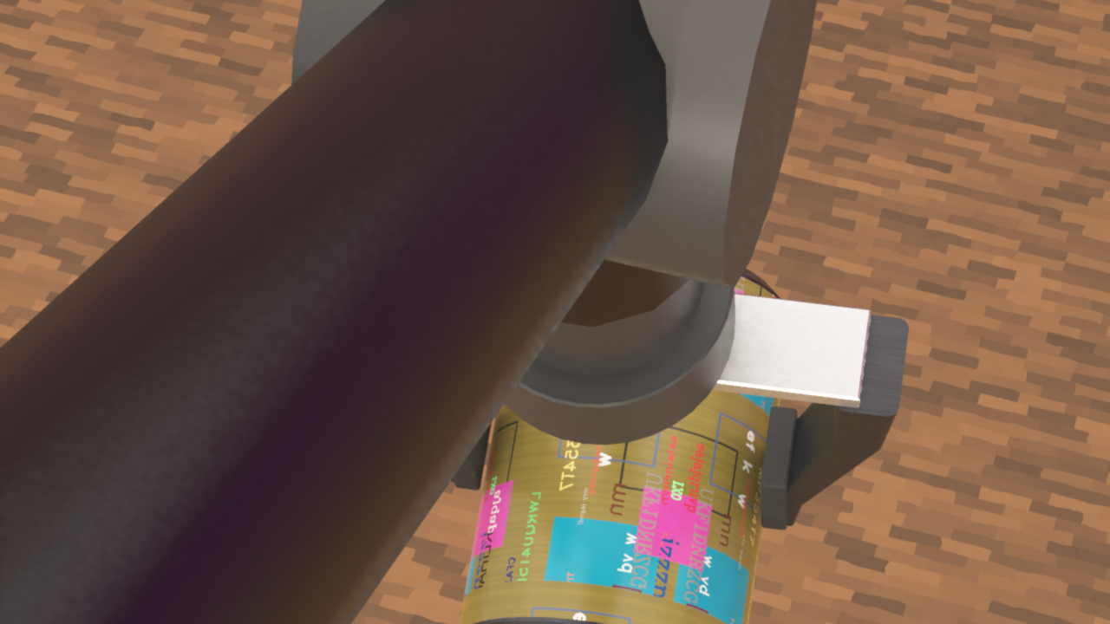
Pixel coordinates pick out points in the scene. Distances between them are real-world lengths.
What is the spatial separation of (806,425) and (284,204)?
1.170 ft

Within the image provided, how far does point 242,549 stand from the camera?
35.0 cm

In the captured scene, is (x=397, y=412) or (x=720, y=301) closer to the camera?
(x=397, y=412)

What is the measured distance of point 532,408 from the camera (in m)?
0.677

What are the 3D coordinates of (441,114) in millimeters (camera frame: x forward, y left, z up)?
(454, 17, 29)

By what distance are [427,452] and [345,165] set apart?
4.7 centimetres

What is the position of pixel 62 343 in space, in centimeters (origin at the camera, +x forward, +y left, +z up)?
(36.8, 6.0, -0.4)

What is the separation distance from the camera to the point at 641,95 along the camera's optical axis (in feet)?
1.682

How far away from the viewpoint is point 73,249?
225.5cm

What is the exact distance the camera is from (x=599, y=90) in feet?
1.634

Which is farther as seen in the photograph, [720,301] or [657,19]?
[720,301]

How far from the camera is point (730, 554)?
0.772 m

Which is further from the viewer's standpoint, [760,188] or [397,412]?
[760,188]

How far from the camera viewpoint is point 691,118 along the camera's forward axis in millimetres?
529

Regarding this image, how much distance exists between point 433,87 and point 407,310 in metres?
0.062

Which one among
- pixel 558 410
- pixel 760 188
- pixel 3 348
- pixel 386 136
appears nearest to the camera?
pixel 3 348

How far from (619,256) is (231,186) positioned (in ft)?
0.496

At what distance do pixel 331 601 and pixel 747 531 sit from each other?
1.368 ft

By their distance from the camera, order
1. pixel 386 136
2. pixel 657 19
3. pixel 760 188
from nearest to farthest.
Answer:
pixel 386 136
pixel 657 19
pixel 760 188

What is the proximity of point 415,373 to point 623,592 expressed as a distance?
35.7cm

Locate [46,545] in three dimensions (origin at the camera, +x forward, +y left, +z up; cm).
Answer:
(32.5, 5.4, -2.5)

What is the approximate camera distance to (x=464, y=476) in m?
0.787

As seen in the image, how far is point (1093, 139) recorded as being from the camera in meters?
2.362
